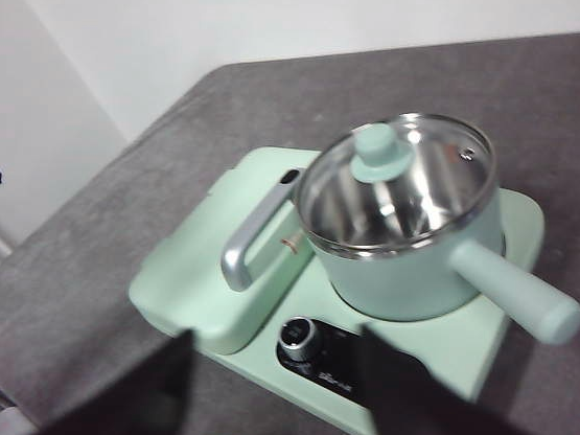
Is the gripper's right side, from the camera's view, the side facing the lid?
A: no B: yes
B
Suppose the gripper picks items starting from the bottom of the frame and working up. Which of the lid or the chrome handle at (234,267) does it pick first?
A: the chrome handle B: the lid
A
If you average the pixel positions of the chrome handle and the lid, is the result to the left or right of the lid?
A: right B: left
B
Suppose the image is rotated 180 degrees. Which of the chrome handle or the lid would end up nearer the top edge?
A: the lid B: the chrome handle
B
